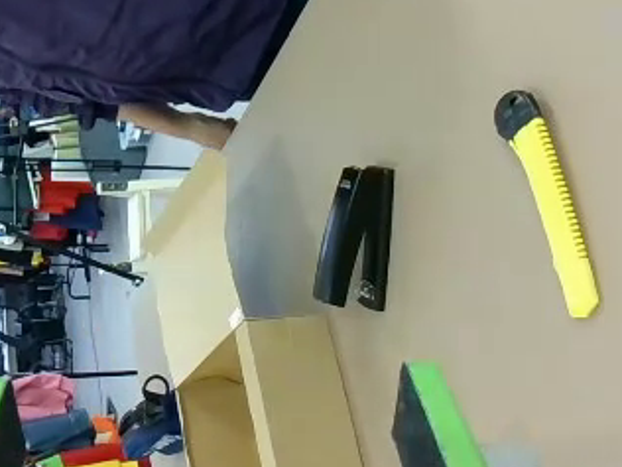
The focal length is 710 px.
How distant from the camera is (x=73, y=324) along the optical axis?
19.654 ft

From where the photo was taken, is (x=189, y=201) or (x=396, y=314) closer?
(x=396, y=314)

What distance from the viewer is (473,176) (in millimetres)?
495

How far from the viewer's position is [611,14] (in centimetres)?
37.7

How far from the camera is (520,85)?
449 mm

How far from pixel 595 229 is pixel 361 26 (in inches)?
11.88

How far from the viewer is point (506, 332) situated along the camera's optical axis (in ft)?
1.538

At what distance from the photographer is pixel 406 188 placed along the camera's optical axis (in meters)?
0.567

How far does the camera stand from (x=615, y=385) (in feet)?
1.264

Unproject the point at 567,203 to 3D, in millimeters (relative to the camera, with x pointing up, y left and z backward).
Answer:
(15, -154, -411)

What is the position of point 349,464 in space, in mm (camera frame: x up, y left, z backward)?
(-206, -38, -621)

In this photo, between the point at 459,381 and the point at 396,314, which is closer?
the point at 459,381

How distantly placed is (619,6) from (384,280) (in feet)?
0.987

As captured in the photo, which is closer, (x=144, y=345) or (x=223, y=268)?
(x=223, y=268)

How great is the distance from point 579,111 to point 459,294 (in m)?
0.165

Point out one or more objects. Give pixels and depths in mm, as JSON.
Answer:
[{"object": "stapler", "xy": [357, 237], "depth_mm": 573}]

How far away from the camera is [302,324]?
668mm

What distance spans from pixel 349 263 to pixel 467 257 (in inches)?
4.27
